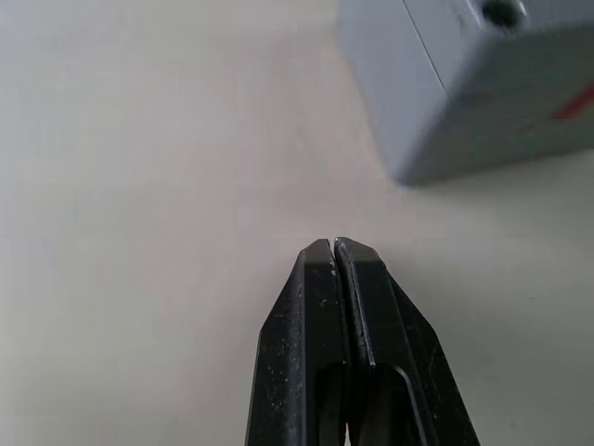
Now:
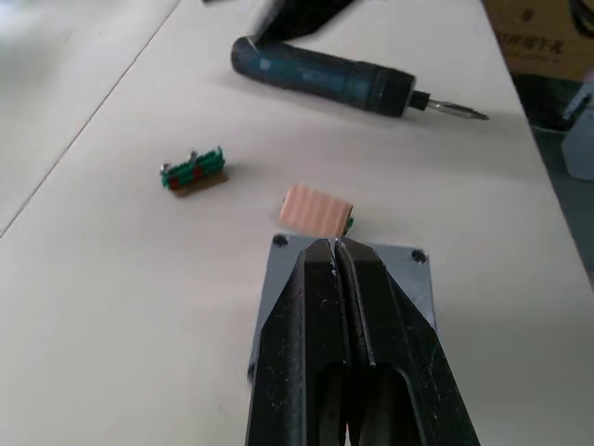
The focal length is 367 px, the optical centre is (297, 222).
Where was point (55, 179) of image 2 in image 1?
out of view
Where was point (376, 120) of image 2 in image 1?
out of view
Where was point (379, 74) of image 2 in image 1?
out of view
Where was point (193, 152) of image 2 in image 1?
out of view
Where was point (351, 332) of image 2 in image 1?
on the gripper
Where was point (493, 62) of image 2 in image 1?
out of view
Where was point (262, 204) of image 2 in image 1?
out of view
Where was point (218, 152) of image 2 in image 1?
out of view
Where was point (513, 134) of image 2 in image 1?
out of view
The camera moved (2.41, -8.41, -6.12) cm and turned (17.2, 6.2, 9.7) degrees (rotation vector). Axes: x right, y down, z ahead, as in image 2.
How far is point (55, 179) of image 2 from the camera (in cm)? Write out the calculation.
Same point in image 1: out of view, so can't triangulate
Depth by eye ≈ 27.4 cm
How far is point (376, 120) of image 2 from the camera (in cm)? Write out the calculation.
Same point in image 1: out of view, so can't triangulate
Depth by eye ≈ 32.6 cm
